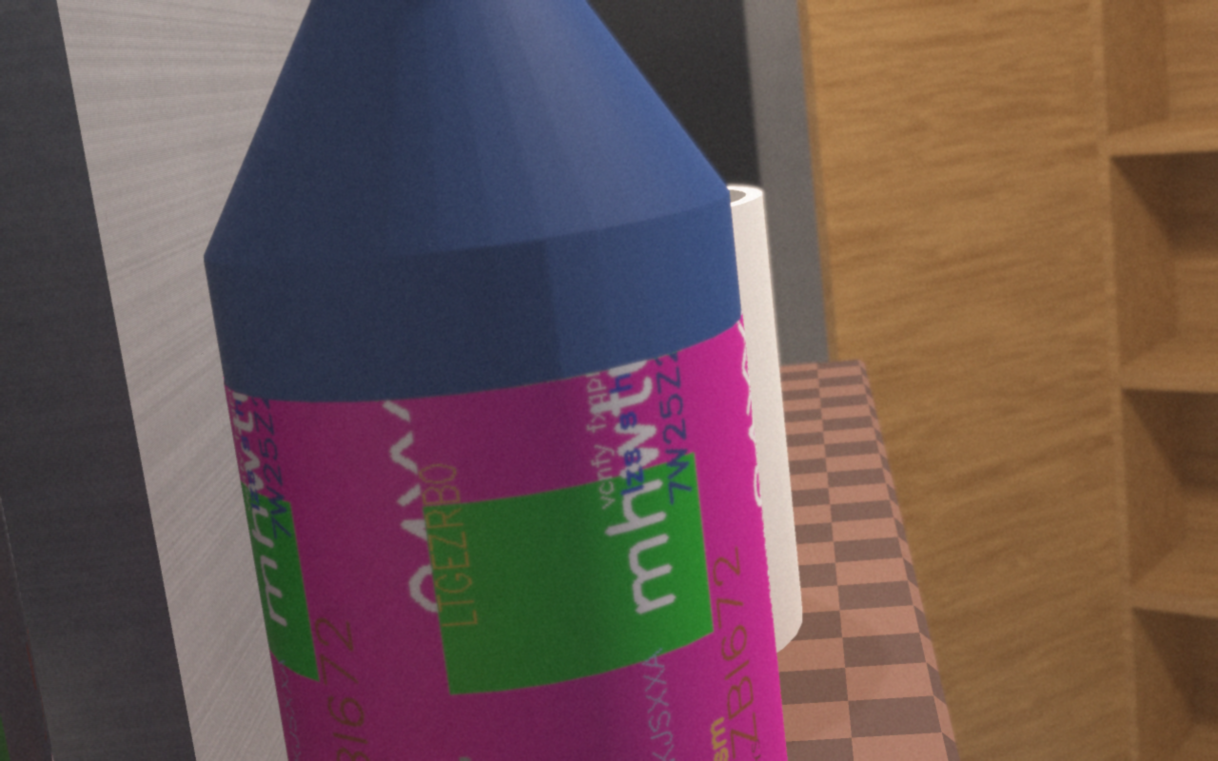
| nearer to lens (the surface at (457, 99) / the surface at (1130, 68)) | The surface at (457, 99). |
| the surface at (1138, 360) distance from lens | 1435 mm. |
| the surface at (805, 386) z-depth | 520 mm. |
| less depth (the surface at (644, 142) vs the surface at (592, 3)) | The surface at (644, 142). |
| lens-to-surface at (698, 190) distance | 164 mm. |
